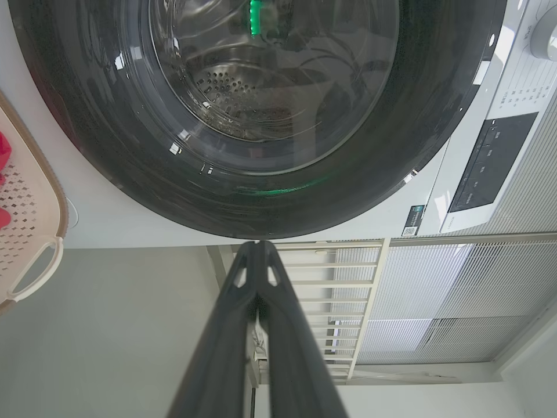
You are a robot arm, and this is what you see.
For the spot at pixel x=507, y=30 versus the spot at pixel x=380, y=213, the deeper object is the spot at pixel x=380, y=213.
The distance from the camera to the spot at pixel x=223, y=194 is 421 mm.
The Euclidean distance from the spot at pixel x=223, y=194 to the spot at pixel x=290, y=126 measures 137 mm.
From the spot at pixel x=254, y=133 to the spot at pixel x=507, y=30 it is 297 mm.
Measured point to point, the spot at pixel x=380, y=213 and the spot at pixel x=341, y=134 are 129 mm apart.
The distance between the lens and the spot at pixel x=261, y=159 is 425 mm.
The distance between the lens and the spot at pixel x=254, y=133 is 412 mm.
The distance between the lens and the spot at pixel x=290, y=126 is 405 mm.
